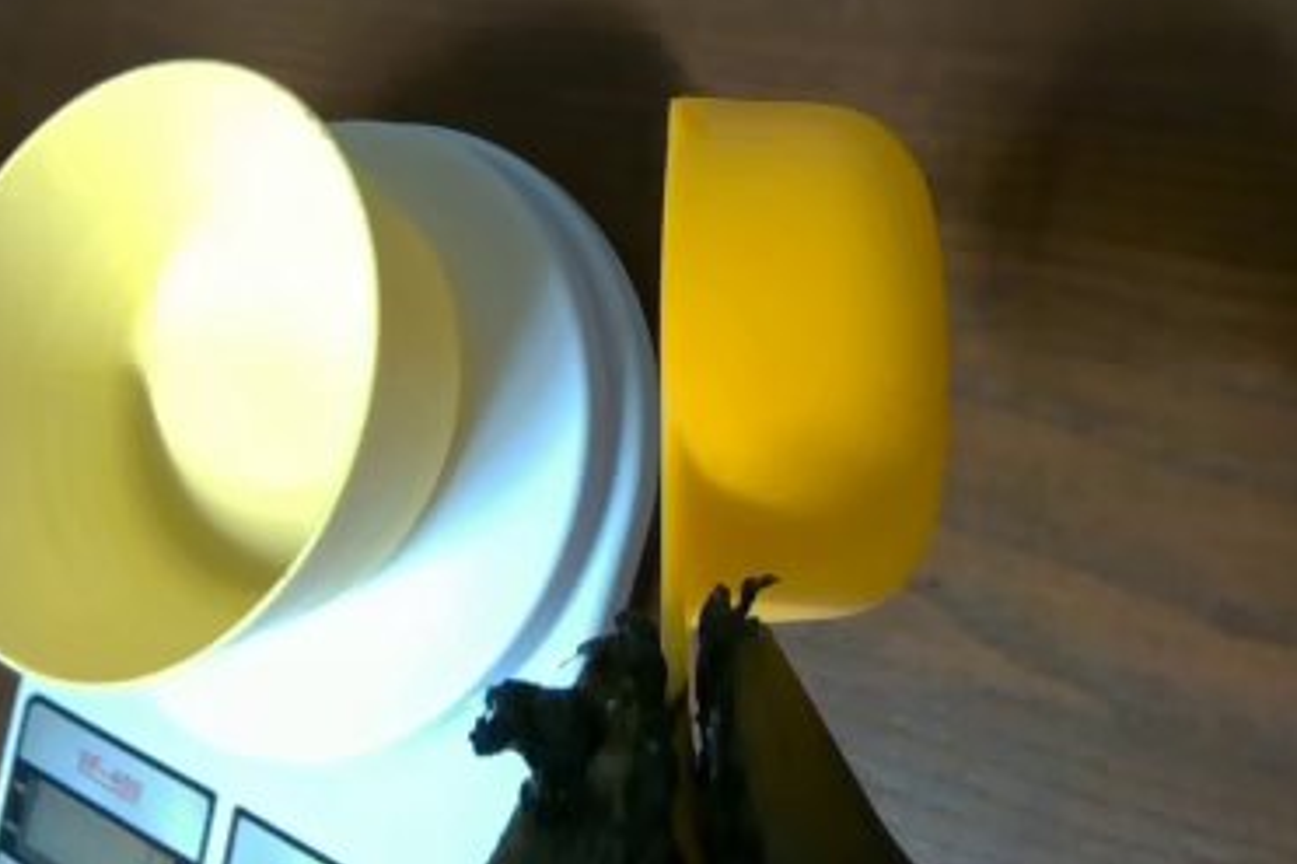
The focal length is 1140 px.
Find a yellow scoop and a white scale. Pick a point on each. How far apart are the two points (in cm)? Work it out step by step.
Yellow scoop: pixel (805, 299), depth ≈ 12.2 cm
White scale: pixel (253, 806), depth ≈ 25.2 cm
Gap across the image ≈ 15.3 cm
Depth gap = 25.2 - 12.2 = 13.0 cm
Distance = sqrt(gap across the image^2 + depth gap^2) = sqrt(15.3^2 + 13.0^2) = 20.1 cm
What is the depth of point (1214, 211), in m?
0.219
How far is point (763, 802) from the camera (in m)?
0.067
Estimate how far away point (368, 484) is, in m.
0.192
